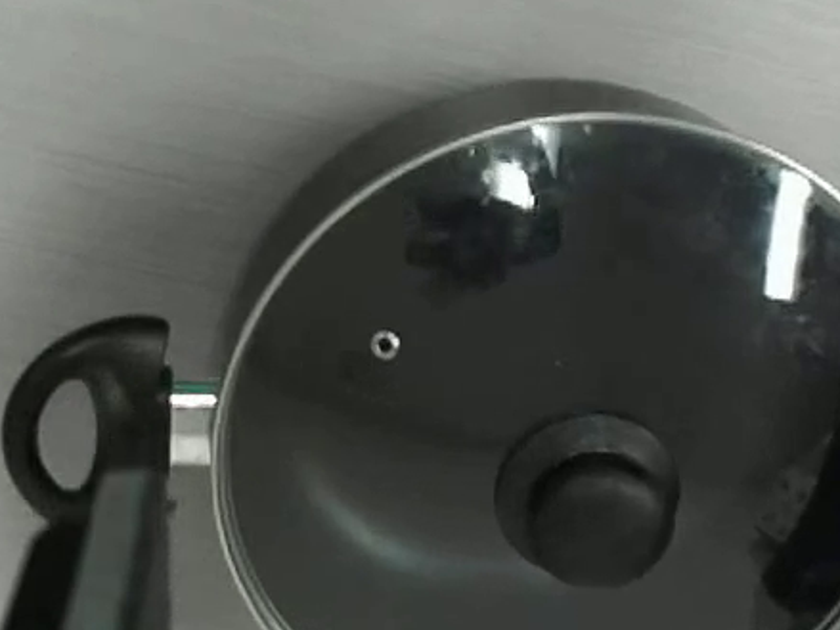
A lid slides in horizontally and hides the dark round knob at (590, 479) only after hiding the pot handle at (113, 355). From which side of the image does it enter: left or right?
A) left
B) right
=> A
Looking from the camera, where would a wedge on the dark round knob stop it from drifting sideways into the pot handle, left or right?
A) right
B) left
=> B
